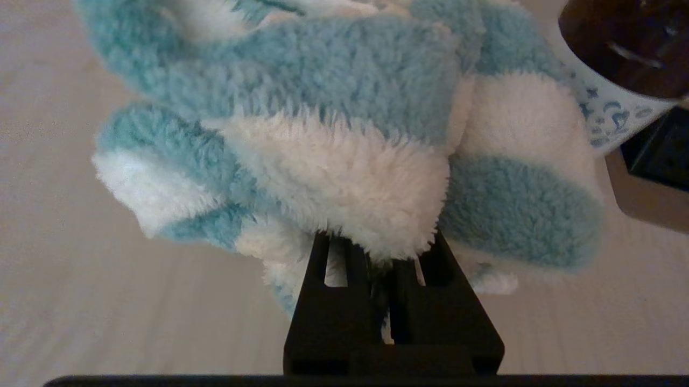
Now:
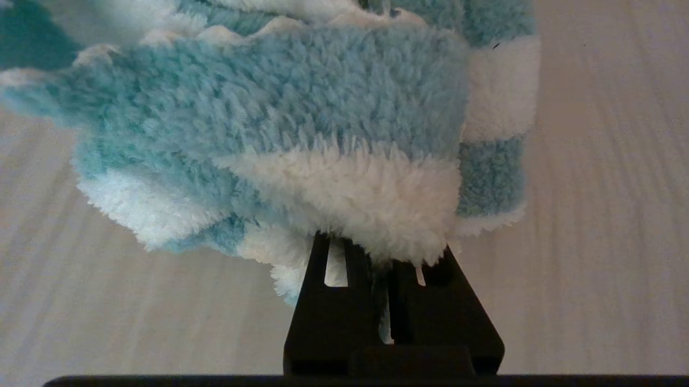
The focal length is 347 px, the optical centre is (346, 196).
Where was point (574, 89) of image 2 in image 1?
[639, 351]
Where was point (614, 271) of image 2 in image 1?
out of view
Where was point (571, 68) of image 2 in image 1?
[634, 325]
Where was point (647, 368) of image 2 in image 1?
out of view
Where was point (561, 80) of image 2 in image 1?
[625, 338]
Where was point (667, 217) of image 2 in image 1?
out of view
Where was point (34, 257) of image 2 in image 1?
out of view
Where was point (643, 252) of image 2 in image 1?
out of view
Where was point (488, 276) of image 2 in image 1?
out of view
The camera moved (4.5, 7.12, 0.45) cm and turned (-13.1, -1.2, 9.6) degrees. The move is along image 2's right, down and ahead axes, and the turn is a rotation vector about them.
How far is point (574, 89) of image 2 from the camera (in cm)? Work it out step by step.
In image 1: (639, 351)
Lens distortion: small
Without the rotation = (639, 351) rotated by (13.1, 1.2, -9.6) degrees = (649, 217)
Disparity in y = 217 - 89 = 128 px
Pixels from centre = 217 - 196 = 21 px
Depth = (focal length × move down - pixels from centre × move ahead) / disparity = (347 × 7.12 - 21 × 0.45) / 128 = (2470.64 - 9.45) / 128 = 2461.19 / 128 = 19.2 cm
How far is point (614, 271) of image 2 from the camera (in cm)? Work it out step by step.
In image 1: out of view, so can't triangulate
Estimated depth ≈ 15.7 cm
